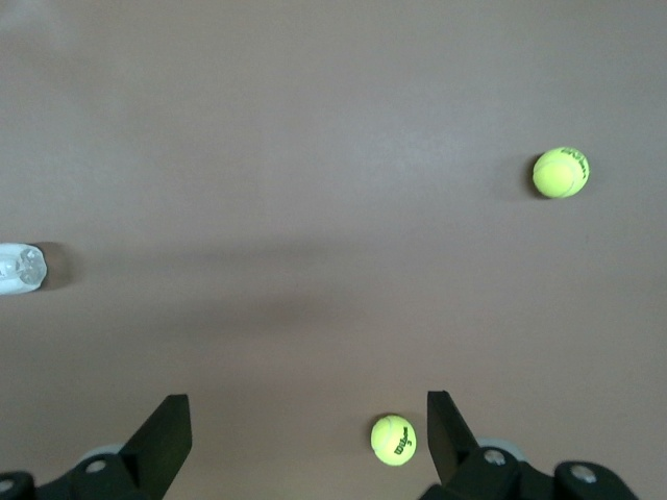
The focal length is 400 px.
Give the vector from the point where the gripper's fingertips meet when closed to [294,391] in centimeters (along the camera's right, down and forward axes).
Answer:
(-5.5, 16.1, 47.2)

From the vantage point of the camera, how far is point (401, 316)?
2.008 ft

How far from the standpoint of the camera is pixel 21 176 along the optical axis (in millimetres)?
599

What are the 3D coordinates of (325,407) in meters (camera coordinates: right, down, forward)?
(-0.016, 0.248, 0.638)

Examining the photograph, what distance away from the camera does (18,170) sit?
0.598 m

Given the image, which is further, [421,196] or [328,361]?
[328,361]

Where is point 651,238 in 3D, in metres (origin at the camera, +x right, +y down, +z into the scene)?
(0.460, -0.020, 0.581)

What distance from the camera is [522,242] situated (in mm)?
589

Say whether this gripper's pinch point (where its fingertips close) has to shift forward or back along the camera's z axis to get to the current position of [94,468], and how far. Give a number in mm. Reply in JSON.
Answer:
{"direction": "back", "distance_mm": 62}

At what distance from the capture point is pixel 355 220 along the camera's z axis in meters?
0.593

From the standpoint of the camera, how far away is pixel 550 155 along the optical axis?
0.528 metres

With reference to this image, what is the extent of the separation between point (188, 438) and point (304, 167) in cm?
47.3

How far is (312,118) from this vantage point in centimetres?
57.3

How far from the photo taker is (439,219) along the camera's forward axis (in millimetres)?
588

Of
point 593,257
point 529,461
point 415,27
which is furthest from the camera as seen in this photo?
point 529,461

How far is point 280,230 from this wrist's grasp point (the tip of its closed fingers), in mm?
450

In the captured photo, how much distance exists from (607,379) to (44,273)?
870 millimetres

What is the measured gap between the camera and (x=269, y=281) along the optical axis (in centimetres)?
61.1

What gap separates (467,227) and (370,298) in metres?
0.177

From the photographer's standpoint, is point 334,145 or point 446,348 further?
point 446,348

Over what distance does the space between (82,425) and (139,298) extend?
24.3cm

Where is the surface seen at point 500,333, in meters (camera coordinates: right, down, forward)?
(0.251, 0.125, 0.611)

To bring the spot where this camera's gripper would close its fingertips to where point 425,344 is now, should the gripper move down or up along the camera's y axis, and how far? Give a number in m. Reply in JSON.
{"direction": "down", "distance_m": 0.082}

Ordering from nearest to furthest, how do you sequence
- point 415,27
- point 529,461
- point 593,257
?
point 415,27 < point 593,257 < point 529,461

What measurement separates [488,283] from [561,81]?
0.300 metres

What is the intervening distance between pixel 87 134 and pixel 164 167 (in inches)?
4.83

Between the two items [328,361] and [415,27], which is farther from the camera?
[328,361]
